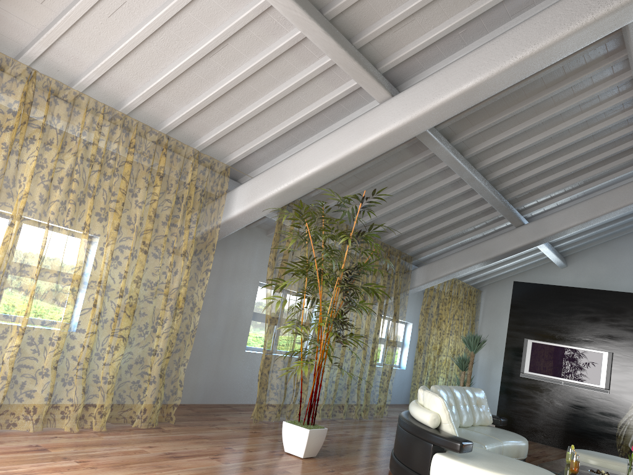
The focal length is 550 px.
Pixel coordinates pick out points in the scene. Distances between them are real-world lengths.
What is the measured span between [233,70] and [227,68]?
0.06 m

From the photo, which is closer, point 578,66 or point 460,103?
point 460,103

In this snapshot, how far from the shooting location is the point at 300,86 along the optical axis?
4886mm

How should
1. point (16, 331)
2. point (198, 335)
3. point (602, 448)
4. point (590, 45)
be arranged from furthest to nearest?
point (16, 331) → point (602, 448) → point (198, 335) → point (590, 45)

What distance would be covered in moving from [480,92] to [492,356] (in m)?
8.00

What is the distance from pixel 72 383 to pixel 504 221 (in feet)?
24.0

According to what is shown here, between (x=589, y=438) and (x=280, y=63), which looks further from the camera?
(x=589, y=438)

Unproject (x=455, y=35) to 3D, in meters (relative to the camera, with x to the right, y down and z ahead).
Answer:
(1.19, -1.73, 4.69)

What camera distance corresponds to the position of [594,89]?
580 centimetres

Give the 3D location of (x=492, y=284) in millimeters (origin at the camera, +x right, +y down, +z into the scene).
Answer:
(3741, 1003, 11621)

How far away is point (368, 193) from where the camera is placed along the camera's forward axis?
699 cm

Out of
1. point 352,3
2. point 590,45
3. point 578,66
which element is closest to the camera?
point 352,3

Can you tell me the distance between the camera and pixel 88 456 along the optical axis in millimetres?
3729

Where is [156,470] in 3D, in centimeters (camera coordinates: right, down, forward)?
(-108, 157, 370)

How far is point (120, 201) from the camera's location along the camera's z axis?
16.2m

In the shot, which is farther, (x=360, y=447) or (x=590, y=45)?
(x=360, y=447)

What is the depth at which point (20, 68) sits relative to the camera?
33.5ft

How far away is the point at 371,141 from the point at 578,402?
635cm

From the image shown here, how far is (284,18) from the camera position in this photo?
4163 mm

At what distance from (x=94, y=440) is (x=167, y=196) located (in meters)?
6.56

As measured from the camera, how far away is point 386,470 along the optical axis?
496 centimetres

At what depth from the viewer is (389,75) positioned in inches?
197

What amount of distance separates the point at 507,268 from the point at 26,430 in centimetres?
904
